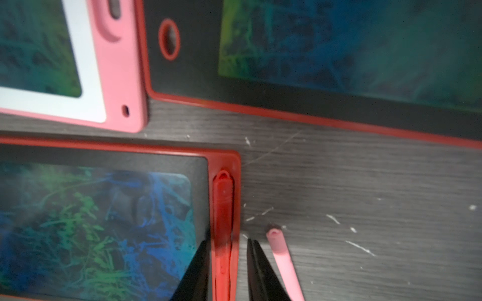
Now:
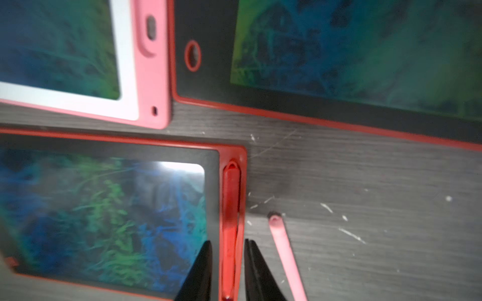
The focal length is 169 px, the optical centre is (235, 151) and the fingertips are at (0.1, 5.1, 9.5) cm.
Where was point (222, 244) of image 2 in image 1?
[214, 261]
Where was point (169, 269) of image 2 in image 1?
[157, 286]
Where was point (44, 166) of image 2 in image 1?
[1, 178]
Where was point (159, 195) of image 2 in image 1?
[139, 209]
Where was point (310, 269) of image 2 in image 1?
[313, 283]
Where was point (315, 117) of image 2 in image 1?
[323, 116]
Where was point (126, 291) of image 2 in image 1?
out of view
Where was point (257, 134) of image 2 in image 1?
[253, 137]
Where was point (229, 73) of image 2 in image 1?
[217, 61]
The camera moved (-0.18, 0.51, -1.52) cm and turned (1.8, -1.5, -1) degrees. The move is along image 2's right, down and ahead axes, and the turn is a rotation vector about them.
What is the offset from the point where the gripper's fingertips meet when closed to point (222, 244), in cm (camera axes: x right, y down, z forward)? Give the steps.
In image 1: (214, 261)
Lens distortion: small
Without the rotation = (214, 261) rotated by (-1.8, 1.5, 1) degrees = (216, 268)
Parallax in y = 268 - 244 = 24 px
Pixels from centre = 268 - 151 = 117 px
Depth = (focal length · move down - pixels from centre · move ahead) / parallax = (169 · 0.51 - 117 · (-1.52)) / 24 = (86.19 - (-177.84)) / 24 = 264.03 / 24 = 11.0 cm
Right of the camera ≈ -0.9 cm
Down from the camera ≈ 5.7 cm
Offset = (right, down, depth) - fingertips = (-0.9, 5.7, 11.0) - (0.1, 5.1, 9.5) = (-1.0, 0.6, 1.5) cm
Between the fingers? maybe
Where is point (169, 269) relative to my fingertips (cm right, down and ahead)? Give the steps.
In image 1: (157, 286)
Lens distortion: small
Without the rotation = (157, 286) rotated by (-1.8, 1.5, 1) degrees = (158, 292)
Parallax in y = 292 - 269 = 23 px
Pixels from centre = 292 - 151 = 141 px
Depth = (focal length · move down - pixels from centre · move ahead) / parallax = (169 · 0.51 - 141 · (-1.52)) / 23 = (86.19 - (-214.32)) / 23 = 300.51 / 23 = 13.1 cm
Right of the camera ≈ -5.1 cm
Down from the camera ≈ 8.6 cm
Offset = (right, down, depth) - fingertips = (-5.1, 8.6, 13.1) - (0.1, 5.1, 9.5) = (-5.2, 3.5, 3.6) cm
Between the fingers? no
